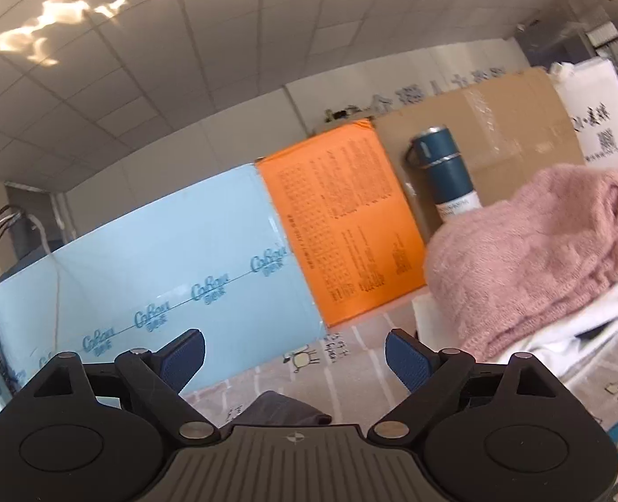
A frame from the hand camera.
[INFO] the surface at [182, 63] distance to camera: 248 centimeters
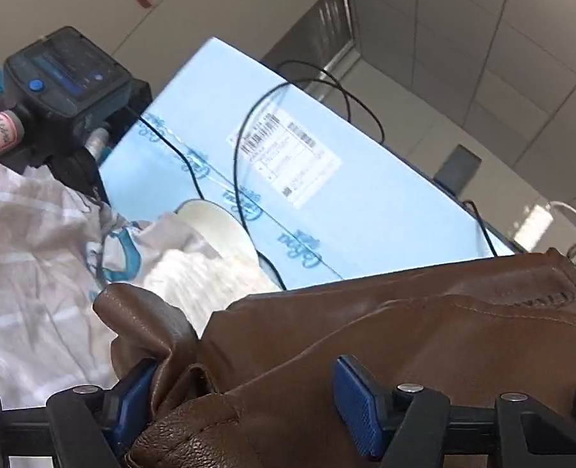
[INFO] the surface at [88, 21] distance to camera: 183 centimeters
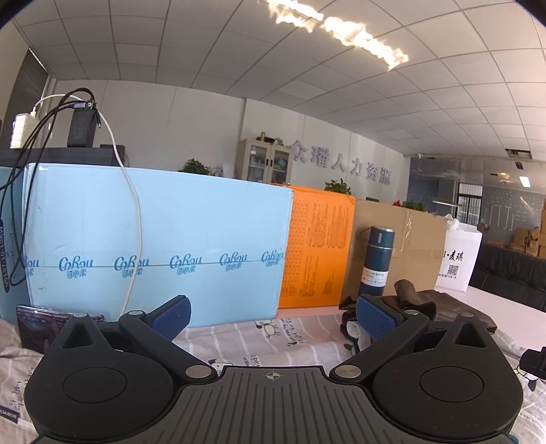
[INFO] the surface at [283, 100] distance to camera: 370 centimeters
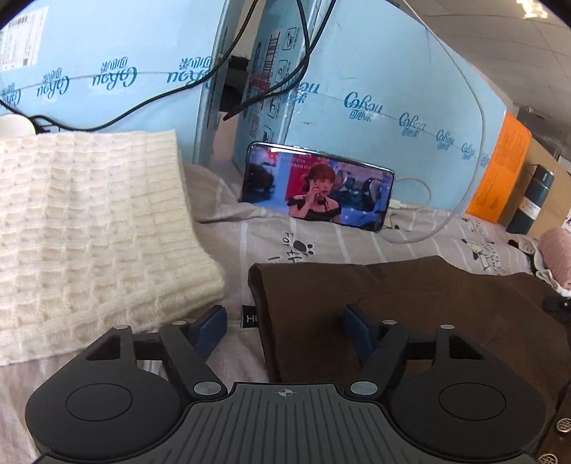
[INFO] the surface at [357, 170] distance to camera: 26 centimeters
